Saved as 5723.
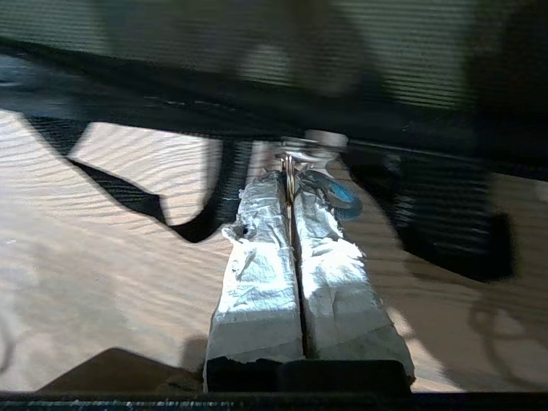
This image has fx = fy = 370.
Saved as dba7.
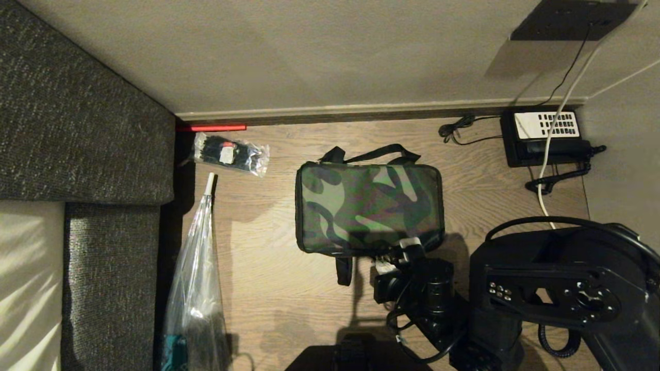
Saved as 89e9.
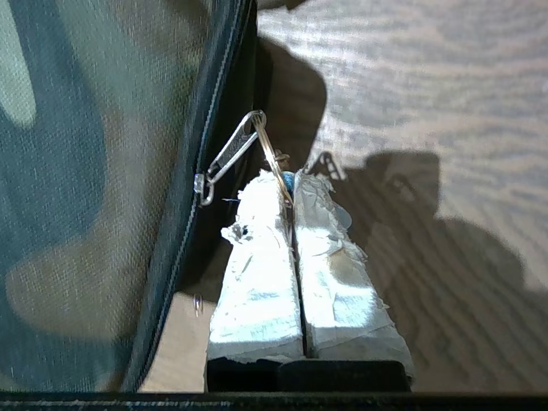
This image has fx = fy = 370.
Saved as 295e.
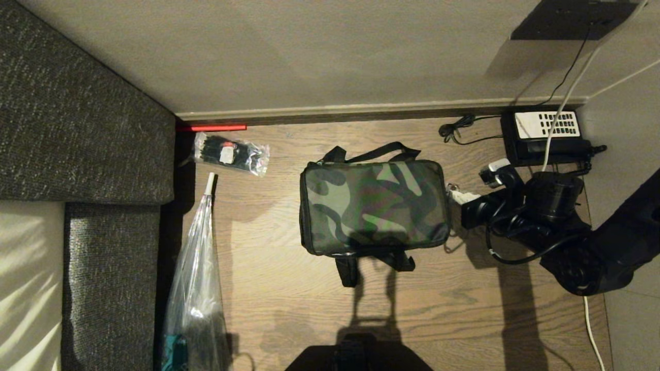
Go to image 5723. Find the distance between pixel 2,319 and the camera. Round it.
41 cm.
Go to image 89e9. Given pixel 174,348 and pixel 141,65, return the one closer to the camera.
Pixel 141,65.
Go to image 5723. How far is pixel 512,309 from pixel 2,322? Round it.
51 cm.
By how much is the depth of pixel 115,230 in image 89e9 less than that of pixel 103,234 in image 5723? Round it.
22 cm.
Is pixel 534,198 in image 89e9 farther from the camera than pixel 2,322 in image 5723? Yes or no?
No.
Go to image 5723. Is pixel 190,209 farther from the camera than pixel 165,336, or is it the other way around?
Pixel 165,336.
